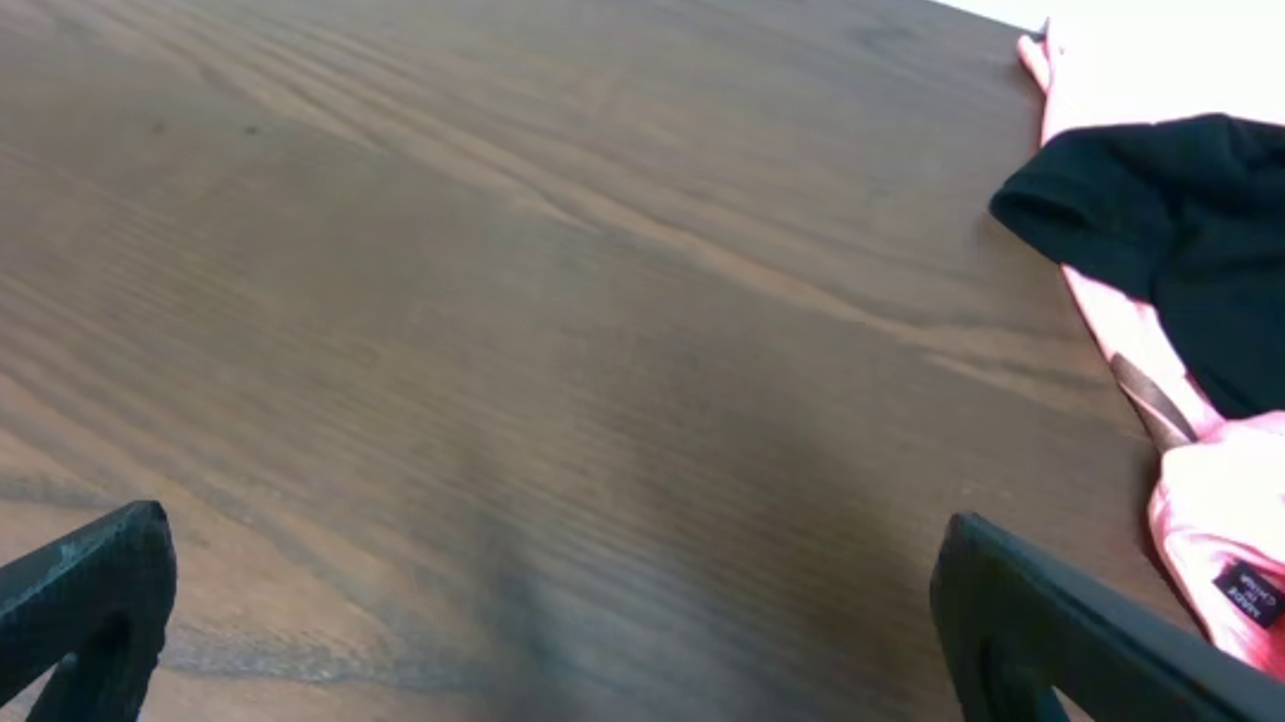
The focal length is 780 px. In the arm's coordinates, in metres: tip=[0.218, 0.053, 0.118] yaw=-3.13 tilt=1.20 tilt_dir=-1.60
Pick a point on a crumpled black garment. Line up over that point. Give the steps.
Crumpled black garment: pixel (1205, 222)
Spot straight below the gripper: below the image
Offset right in the image ≈ 0.295 m
Offset up in the image ≈ 0.215 m
Image right, in the arm's axes = (cos(yaw), sin(yaw)) = (cos(-3.13), sin(-3.13)) = (-1.000, -0.012)
Image up, in the arm's axes = (-sin(yaw), cos(yaw)) = (0.012, -1.000)
Move = offset right × image right + offset up × image up = 0.295 × (-1.000, -0.012) + 0.215 × (0.012, -1.000) = (-0.292, -0.219) m
Target = tip + move = (0.218, 0.053) + (-0.292, -0.219) = (-0.074, -0.166) m
Distance to move = √((-0.292)² + (-0.219)²) = 0.365 m
Already lined up (within 0.02 m)? 0.365 ≥ 0.02, so no
